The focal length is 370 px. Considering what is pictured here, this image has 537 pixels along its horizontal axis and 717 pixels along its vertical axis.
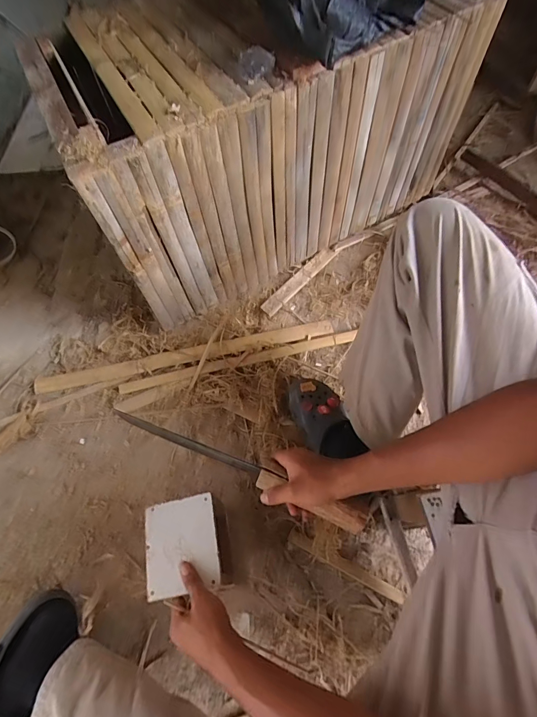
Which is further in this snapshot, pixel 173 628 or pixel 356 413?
pixel 356 413

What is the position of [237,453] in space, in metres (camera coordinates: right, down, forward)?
(-0.065, 0.192, 0.760)

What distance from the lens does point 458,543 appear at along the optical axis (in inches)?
16.25

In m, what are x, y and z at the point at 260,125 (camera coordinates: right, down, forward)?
(-0.013, -0.355, 0.546)

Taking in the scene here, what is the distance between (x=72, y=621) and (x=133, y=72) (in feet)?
2.81

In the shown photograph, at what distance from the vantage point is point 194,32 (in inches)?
23.61

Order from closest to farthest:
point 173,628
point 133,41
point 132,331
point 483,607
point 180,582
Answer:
point 483,607 < point 173,628 < point 180,582 < point 133,41 < point 132,331

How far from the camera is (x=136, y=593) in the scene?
0.63 metres

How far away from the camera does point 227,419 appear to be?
0.77 meters

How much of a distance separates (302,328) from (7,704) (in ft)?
2.47

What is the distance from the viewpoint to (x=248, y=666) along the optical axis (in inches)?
15.44

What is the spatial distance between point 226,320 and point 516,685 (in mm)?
683

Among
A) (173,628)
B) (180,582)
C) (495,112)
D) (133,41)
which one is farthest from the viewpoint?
(495,112)

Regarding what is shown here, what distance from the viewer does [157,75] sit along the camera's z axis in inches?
21.62

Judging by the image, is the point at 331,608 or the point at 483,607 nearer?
the point at 483,607

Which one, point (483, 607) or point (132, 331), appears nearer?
point (483, 607)

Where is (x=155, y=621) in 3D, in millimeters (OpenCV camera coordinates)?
(-187, 431, 622)

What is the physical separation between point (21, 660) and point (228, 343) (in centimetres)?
60.3

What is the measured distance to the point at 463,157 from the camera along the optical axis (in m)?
1.04

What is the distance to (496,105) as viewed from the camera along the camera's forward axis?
1.09 metres

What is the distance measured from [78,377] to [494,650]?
0.81 metres

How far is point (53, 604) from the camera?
1.942 feet

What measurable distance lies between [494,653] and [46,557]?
2.256 ft
